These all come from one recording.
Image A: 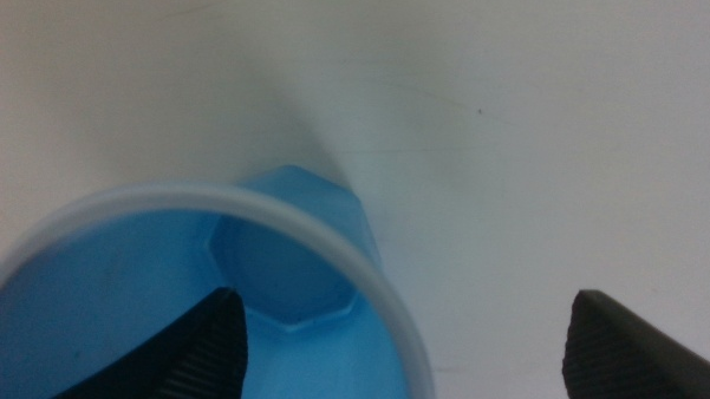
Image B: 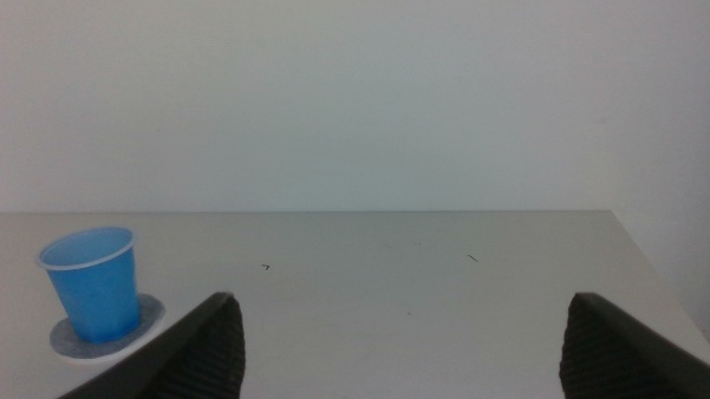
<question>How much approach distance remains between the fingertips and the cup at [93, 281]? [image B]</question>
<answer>250 millimetres</answer>
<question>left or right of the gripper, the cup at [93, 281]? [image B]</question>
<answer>left</answer>
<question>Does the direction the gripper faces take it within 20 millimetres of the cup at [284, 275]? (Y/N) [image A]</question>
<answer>N</answer>
